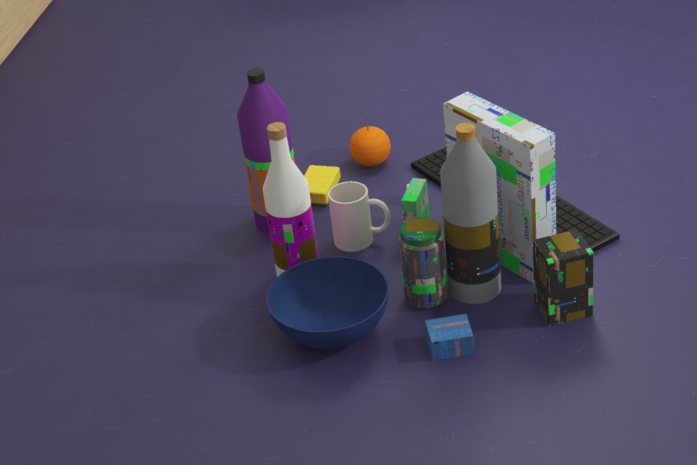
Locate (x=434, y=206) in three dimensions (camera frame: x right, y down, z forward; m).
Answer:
(0.158, -0.047, 2.408)

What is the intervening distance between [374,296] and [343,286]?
6.4cm

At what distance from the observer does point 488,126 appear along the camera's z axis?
6.894 ft

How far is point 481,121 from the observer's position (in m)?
2.113

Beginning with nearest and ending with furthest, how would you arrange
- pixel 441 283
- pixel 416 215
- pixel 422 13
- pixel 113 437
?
pixel 113 437 < pixel 441 283 < pixel 416 215 < pixel 422 13

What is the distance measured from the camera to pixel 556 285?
2.053 meters

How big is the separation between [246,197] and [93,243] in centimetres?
30.0

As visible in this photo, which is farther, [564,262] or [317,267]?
[317,267]

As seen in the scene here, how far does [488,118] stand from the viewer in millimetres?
2118

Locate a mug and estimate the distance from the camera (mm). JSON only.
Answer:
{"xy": [353, 216], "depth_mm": 2277}

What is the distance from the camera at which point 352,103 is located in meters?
2.755

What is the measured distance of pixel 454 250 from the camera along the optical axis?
2.116 metres

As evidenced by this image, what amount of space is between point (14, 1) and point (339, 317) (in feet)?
4.679

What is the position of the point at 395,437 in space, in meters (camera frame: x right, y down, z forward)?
(0.069, 0.300, 1.927)

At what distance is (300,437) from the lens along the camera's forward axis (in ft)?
6.390

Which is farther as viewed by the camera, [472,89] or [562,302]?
[472,89]

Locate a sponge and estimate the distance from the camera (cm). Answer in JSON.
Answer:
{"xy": [321, 183], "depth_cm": 245.4}

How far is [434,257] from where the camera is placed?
6.908 ft

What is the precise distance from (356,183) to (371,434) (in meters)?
0.537
